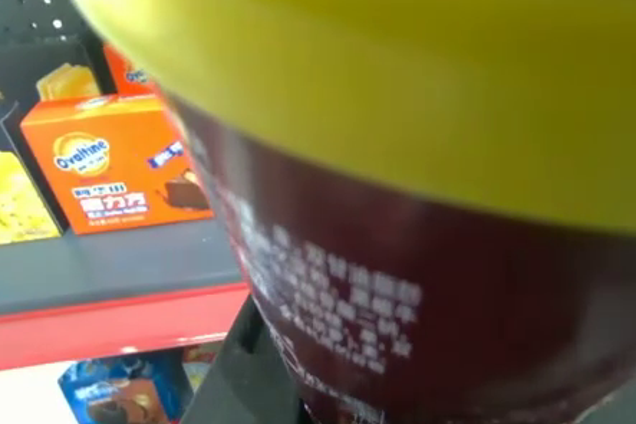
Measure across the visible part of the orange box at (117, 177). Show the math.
Actual size ≈ 10.1 cm
Edges: (107, 96), (124, 227)
Apparent size = √((124 − 107)² + (227 − 96)²) = 132 px
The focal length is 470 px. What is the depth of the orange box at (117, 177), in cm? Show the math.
Depth = focal length × actual size / apparent size = 470 × 10.1 / 132 = 36.0 cm
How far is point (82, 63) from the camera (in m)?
0.456
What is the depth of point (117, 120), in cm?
32.9
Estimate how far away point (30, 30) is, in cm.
45.9
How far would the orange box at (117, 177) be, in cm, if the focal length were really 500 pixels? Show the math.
Depth = focal length × actual size / apparent size = 500 × 10.1 / 132 = 38.3 cm
